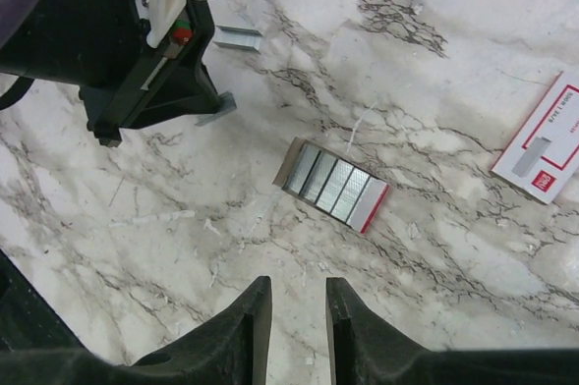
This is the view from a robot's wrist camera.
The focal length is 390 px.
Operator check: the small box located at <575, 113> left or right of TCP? The small box located at <575, 113>? right.
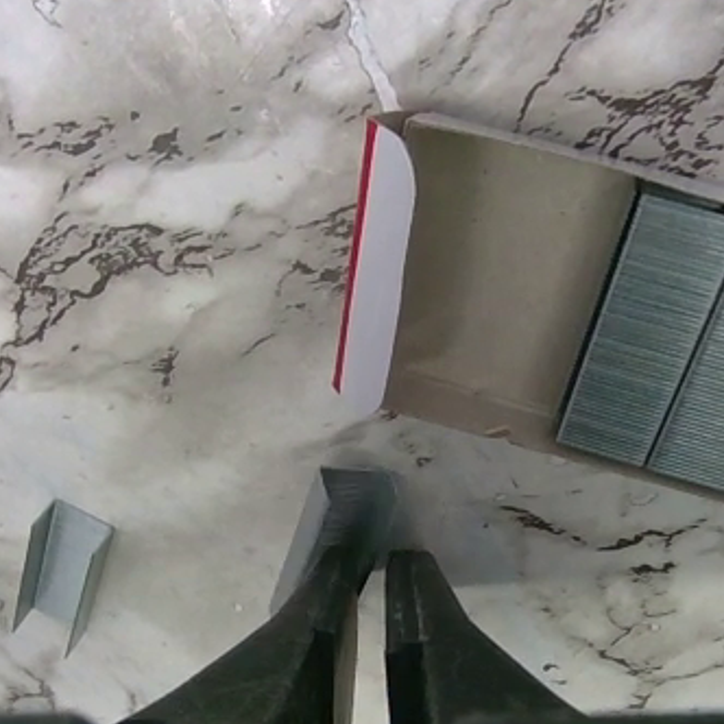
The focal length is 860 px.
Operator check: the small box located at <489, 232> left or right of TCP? The small box located at <489, 232>? right.
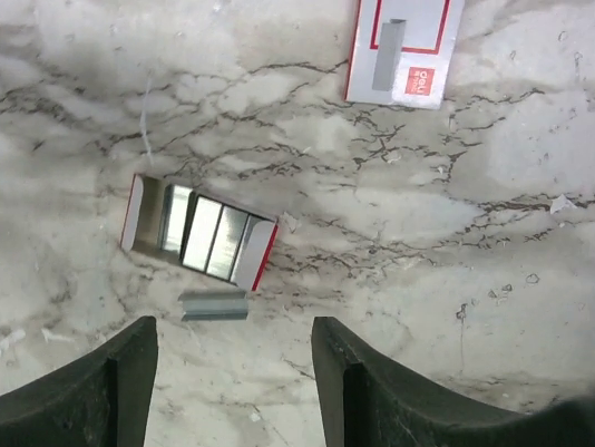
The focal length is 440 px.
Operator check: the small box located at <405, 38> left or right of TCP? The small box located at <405, 38>? right.
